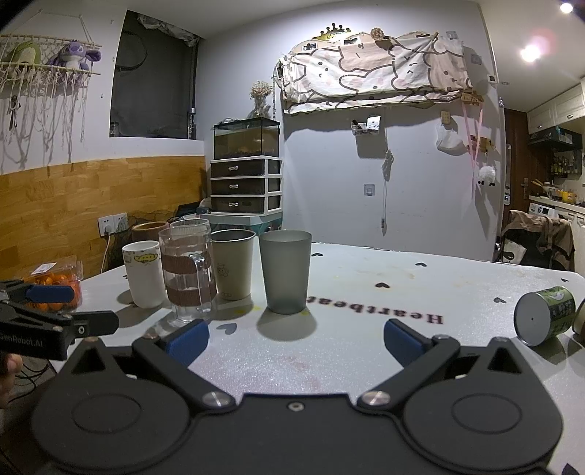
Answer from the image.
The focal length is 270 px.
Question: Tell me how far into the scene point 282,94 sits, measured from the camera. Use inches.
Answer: 49.1 inches

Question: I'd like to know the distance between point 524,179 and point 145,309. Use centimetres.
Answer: 365.4 centimetres

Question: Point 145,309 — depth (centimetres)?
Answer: 38.7 centimetres

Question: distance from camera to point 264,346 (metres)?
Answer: 0.312 metres

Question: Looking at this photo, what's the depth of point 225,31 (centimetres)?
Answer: 130.4 centimetres

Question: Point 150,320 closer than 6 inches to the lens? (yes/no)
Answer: no

